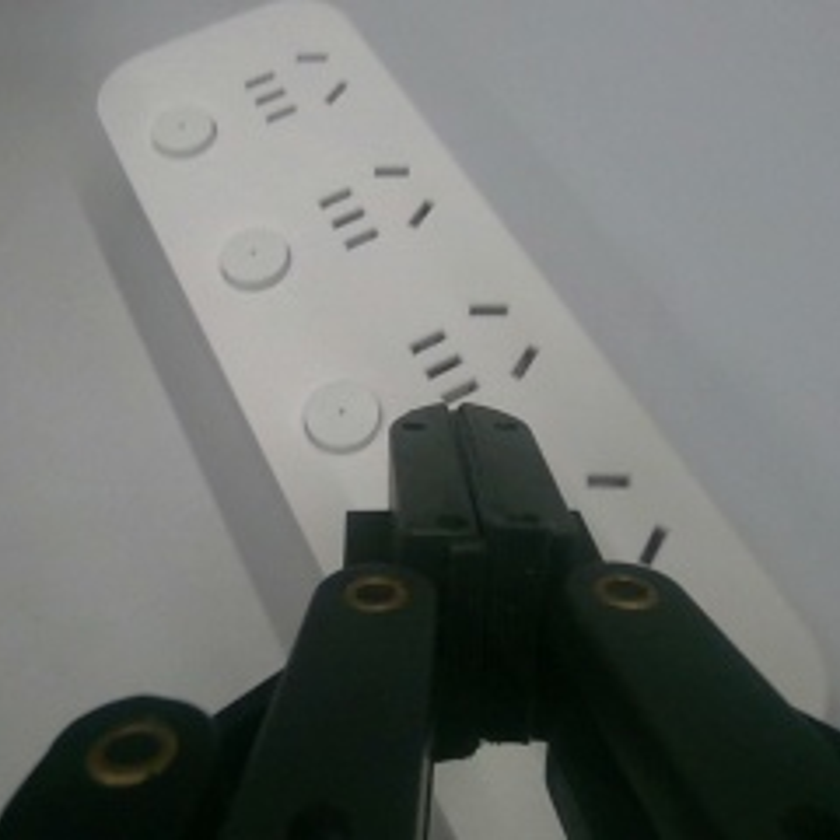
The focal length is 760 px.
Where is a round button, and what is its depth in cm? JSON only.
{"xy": [341, 411], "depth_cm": 14.5}
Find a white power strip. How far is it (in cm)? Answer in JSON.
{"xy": [379, 306], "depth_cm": 15.6}
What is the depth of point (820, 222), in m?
0.20
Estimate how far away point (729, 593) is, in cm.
12.7
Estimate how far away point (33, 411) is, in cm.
18.6
